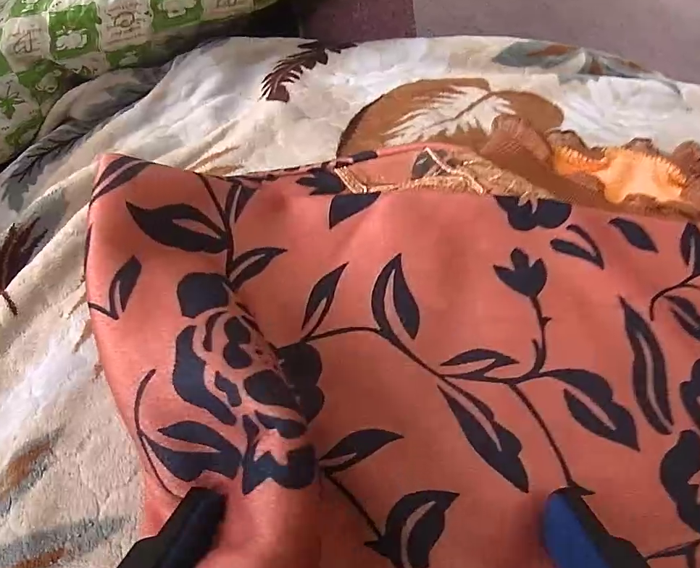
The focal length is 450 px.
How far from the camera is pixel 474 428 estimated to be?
11.5cm

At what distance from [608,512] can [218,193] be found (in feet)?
0.578

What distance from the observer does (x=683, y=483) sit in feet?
0.304

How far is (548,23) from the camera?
1.121 ft

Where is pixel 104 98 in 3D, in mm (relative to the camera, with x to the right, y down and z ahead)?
(-196, -159, 298)

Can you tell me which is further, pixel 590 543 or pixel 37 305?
pixel 37 305

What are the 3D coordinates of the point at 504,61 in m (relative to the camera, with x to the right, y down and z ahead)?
(0.118, -0.187, 0.313)

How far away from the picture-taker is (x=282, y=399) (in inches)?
4.18

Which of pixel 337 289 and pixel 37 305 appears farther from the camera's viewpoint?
pixel 37 305

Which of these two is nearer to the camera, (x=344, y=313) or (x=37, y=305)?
(x=344, y=313)

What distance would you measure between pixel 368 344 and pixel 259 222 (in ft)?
0.227

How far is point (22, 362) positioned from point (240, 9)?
290 mm

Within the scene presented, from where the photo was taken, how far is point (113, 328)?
123 mm

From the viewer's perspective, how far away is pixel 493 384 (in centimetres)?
12.4

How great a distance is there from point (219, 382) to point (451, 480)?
0.066 meters

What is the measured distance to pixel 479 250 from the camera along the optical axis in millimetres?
154

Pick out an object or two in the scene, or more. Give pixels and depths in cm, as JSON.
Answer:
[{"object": "cream floral blanket", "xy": [19, 419], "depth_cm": 14.4}]

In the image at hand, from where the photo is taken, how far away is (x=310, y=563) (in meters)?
0.085
